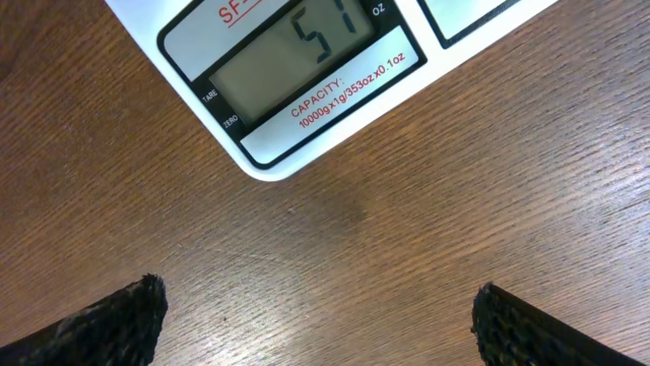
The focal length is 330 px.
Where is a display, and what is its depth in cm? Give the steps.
Location: (323, 26)
Opposite edges: (272, 25), (312, 78)
Apparent size = √((312 − 272)² + (78 − 25)²) = 66 px
True size ≈ 2.0 cm
Depth = focal length × true size / apparent size = 330 × 2.0 / 66 = 10.0 cm
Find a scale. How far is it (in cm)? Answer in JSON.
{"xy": [287, 70], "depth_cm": 10.5}
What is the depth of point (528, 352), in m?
0.072
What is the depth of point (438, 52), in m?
0.101
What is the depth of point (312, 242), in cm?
14.3
